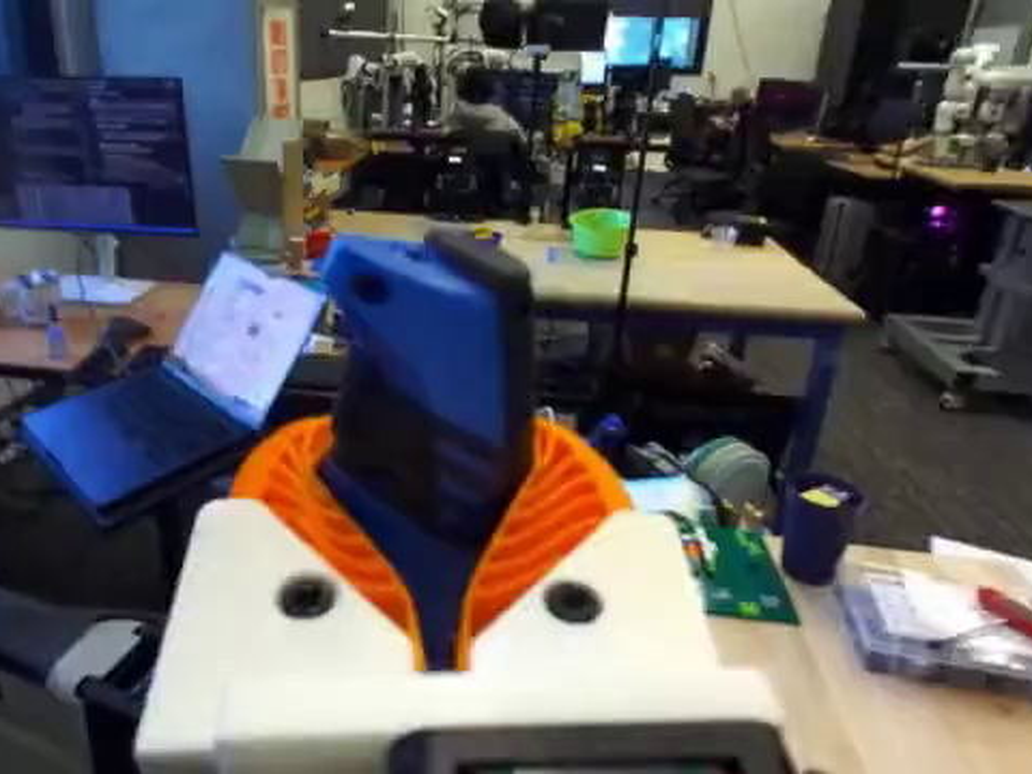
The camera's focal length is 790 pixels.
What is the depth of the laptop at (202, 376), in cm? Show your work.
True size ≈ 41.2 cm
Edges: (70, 485), (309, 289)
Apparent size = √((309 − 70)² + (485 − 289)²) = 309 px
Distance from the camera = focal length × true size / apparent size = 790 × 41.2 / 309 = 105.3 cm
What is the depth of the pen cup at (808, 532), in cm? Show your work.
True size ≈ 11.3 cm
Edges: (790, 574), (834, 478)
Apparent size = √((834 − 790)² + (574 − 478)²) = 106 px
Distance from the camera = focal length × true size / apparent size = 790 × 11.3 / 106 = 84.2 cm
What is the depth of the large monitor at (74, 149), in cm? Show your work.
True size ≈ 35.4 cm
Edges: (74, 78), (74, 231)
Apparent size = 231 − 78 = 153 px
Distance from the camera = focal length × true size / apparent size = 790 × 35.4 / 153 = 182.8 cm
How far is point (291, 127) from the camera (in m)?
2.486
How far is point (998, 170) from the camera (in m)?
4.356
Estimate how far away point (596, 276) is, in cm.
240.2
